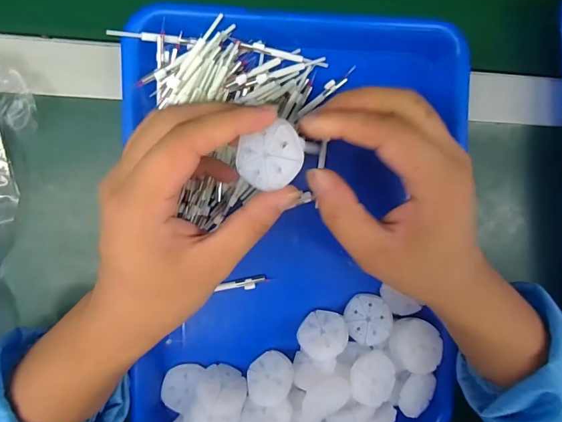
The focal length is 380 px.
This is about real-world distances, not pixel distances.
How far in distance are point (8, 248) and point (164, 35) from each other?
19.8 cm

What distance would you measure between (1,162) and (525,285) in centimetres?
39.6

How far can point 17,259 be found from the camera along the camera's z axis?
0.302 m

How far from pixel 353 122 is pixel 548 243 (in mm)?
252

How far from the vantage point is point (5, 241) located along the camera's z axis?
292 millimetres

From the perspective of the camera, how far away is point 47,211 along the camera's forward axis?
0.304 meters

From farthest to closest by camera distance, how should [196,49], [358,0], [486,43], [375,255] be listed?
1. [358,0]
2. [486,43]
3. [196,49]
4. [375,255]

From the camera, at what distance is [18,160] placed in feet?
0.921

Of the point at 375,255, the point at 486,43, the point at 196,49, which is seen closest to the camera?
the point at 375,255

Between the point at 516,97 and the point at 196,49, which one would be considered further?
the point at 516,97

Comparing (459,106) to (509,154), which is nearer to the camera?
(459,106)

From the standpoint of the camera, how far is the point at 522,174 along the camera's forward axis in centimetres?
32.3

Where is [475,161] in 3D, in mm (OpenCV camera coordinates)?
(165, -42, 315)

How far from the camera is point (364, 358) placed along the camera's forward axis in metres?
0.292

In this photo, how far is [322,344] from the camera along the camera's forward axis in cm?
28.9

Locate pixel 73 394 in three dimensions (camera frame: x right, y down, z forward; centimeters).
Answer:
(-12.1, 10.7, 23.1)

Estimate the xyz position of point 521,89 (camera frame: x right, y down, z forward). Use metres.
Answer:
(0.206, -0.104, 0.314)

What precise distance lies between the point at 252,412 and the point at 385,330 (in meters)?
0.119

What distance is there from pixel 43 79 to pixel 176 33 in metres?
0.105

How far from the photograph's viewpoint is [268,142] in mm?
200

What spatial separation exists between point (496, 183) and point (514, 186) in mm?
20

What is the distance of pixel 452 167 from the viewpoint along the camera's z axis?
0.205 m

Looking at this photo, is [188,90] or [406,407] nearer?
[188,90]
